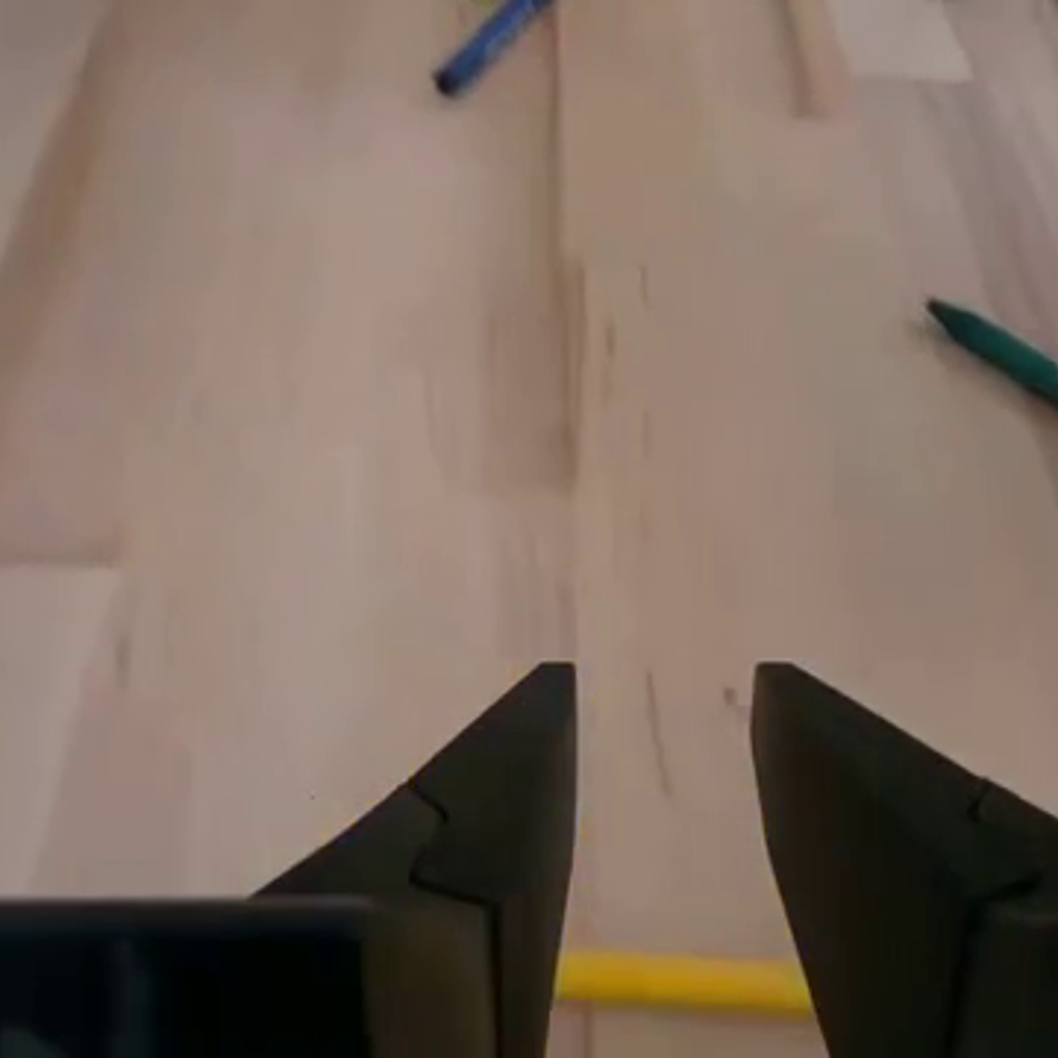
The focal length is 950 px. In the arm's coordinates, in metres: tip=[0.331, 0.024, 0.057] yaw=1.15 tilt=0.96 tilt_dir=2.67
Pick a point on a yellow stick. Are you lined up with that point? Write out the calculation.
Yellow stick: pixel (627, 980)
Spot straight below the gripper: (622, 868)
Error right in the image ≈ 0.000 m
Error up in the image ≈ -0.019 m
Image right, in the arm's axes = (cos(yaw), sin(yaw)) = (cos(1.15), sin(1.15)) = (0.408, 0.913)
Image up, in the arm's axes = (-sin(yaw), cos(yaw)) = (-0.913, 0.408)
Move = error right * image right + error up * image up = 0.000 * (0.408, 0.913) + (-0.019) * (-0.913, 0.408) = (0.017, -0.008) m
New position = tip + move = (0.331, 0.024) + (0.017, -0.008) = (0.348, 0.016) m
Distance to move = sqrt(0.017^2 + (-0.008)^2) = 0.019 m
Lined up (within 0.02 m)? 0.019 < 0.02, so yes
